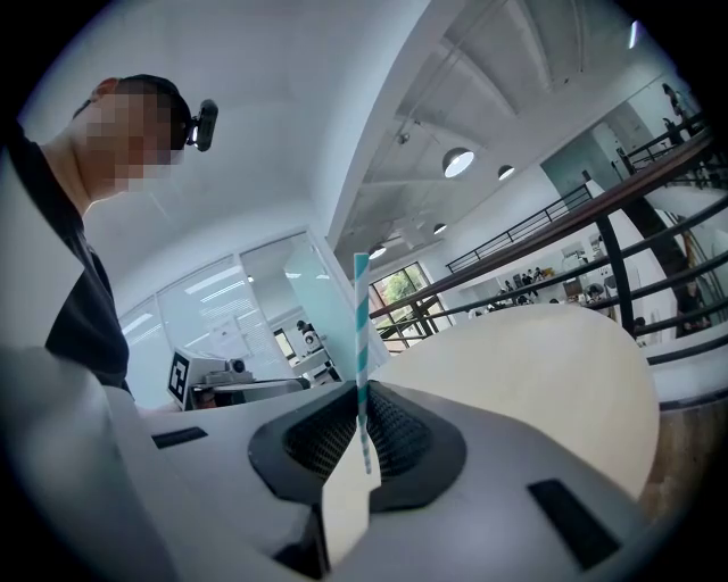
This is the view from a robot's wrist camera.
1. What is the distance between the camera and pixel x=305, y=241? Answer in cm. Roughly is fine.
Its depth is about 222cm.
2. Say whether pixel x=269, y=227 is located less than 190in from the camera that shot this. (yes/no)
yes
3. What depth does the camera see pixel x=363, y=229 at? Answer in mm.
Somewhere near 5437mm.
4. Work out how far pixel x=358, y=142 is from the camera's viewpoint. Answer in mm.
That's 1058mm.
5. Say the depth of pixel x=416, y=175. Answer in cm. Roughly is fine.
That's 409cm.
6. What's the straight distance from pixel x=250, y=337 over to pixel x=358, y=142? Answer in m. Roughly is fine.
They're about 2.04m apart.
